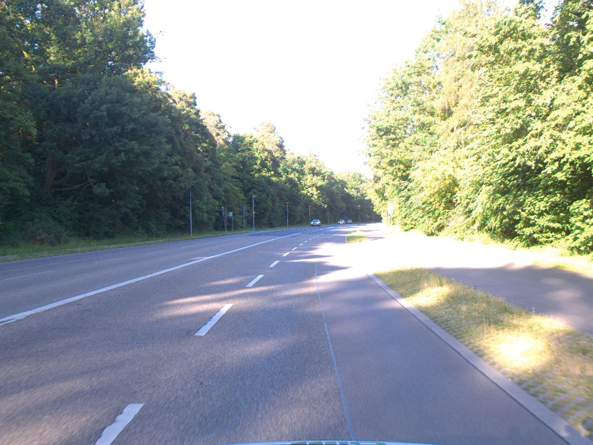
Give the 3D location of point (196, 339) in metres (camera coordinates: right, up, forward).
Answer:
(-1.28, -1.43, 7.69)

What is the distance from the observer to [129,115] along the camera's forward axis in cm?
3743

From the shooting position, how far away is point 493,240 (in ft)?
102

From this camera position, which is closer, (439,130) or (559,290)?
(559,290)

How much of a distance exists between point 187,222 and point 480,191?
128 ft

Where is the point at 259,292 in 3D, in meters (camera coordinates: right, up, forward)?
(-0.79, -1.42, 12.87)

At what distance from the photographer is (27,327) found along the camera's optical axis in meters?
8.55

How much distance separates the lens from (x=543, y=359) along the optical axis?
6.61m

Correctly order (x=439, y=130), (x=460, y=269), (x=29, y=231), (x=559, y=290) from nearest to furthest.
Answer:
(x=559, y=290) → (x=460, y=269) → (x=29, y=231) → (x=439, y=130)

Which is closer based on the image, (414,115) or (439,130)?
(439,130)

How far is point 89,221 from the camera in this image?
41806 mm

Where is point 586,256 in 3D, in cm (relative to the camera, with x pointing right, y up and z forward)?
(907, -101, 1855)

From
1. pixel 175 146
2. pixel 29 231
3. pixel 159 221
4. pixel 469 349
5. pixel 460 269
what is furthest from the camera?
pixel 159 221

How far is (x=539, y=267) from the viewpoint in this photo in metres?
18.4

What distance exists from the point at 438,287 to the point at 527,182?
12.5 meters

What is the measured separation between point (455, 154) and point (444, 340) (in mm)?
35359

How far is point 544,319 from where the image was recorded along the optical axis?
9100mm

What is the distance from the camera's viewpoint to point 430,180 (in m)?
41.4

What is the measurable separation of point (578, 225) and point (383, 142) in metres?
38.2

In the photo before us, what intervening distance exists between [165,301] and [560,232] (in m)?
17.6

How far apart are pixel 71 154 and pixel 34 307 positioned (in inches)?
1134

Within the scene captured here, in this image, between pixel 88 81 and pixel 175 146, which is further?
pixel 175 146

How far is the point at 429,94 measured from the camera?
201 feet
